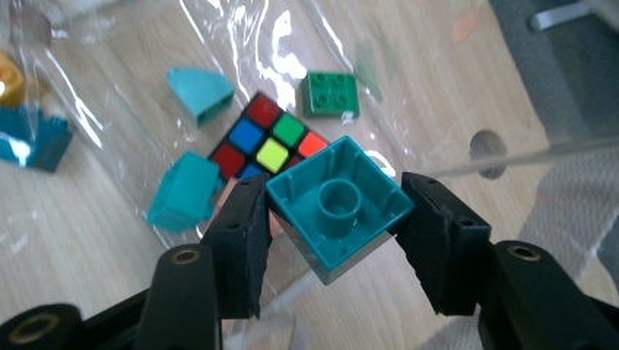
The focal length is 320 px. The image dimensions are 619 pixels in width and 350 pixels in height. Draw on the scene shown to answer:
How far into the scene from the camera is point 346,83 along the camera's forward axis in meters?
0.24

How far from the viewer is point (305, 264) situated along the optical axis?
9.44 inches

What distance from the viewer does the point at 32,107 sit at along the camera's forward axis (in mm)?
188

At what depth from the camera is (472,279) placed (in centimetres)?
7.1

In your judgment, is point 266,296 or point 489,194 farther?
point 489,194

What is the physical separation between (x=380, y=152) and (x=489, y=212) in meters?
0.13

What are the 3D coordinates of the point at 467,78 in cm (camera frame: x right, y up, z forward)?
(15.8, 9.6, 31.4)

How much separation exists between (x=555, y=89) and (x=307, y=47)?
1447mm

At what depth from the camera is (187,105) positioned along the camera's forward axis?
7.67 inches

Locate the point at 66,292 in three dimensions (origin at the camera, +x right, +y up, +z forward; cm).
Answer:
(-14.7, -7.1, 19.1)

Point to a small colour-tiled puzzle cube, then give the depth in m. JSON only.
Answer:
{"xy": [267, 143], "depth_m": 0.182}

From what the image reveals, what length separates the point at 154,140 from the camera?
216mm

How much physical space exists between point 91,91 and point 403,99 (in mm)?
241

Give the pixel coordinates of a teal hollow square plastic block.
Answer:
[336,209]

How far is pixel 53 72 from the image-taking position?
201mm

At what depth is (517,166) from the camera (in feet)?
1.06

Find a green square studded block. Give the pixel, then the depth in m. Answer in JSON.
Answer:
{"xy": [329, 92], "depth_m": 0.241}

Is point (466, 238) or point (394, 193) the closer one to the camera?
point (466, 238)

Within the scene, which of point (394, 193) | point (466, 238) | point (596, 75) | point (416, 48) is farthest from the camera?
point (596, 75)

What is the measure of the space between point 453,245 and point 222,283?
0.05m
